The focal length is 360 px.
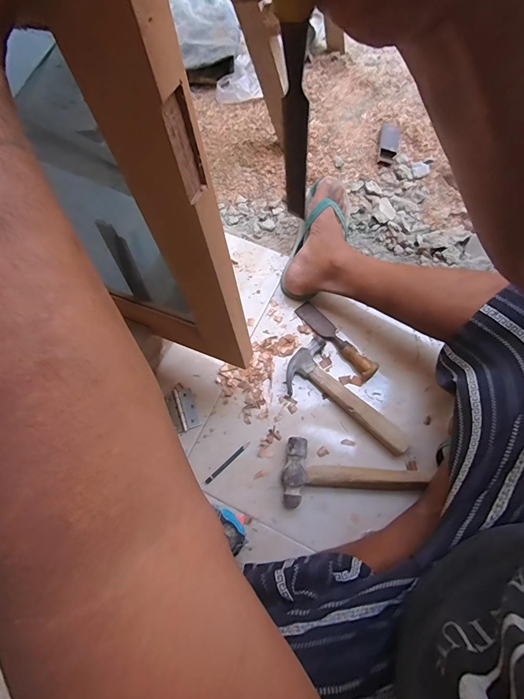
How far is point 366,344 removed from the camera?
71.5 centimetres

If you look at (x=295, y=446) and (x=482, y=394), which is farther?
(x=295, y=446)

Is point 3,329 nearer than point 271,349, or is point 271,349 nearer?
point 3,329

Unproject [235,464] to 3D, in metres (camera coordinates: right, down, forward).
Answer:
(-0.046, 0.201, 0.627)

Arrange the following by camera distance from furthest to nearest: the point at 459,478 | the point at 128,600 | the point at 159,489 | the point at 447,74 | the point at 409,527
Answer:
the point at 409,527 → the point at 459,478 → the point at 447,74 → the point at 159,489 → the point at 128,600

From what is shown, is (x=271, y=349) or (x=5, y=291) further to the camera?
(x=271, y=349)

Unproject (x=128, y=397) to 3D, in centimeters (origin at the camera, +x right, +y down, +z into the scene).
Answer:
(-5.8, 2.1, 15.7)

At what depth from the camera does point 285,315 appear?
0.730 m

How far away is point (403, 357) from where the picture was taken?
0.698 meters

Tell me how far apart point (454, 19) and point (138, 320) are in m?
0.538

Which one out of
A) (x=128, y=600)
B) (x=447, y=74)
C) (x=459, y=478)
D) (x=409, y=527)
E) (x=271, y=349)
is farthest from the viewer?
(x=271, y=349)

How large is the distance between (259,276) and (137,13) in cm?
58.3

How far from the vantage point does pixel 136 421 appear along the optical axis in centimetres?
15.5

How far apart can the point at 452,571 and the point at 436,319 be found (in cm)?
34.7

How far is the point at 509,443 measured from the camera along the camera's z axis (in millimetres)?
451

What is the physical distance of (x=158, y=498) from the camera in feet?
0.494

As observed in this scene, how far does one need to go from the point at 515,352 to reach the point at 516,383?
0.048 meters

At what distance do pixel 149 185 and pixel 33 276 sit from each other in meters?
0.179

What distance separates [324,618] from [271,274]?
0.589 m

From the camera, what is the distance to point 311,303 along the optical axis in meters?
0.734

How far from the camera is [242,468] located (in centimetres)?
62.6

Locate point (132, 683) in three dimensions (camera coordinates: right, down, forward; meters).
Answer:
(-0.042, 0.108, 0.115)

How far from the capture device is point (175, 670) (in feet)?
0.392
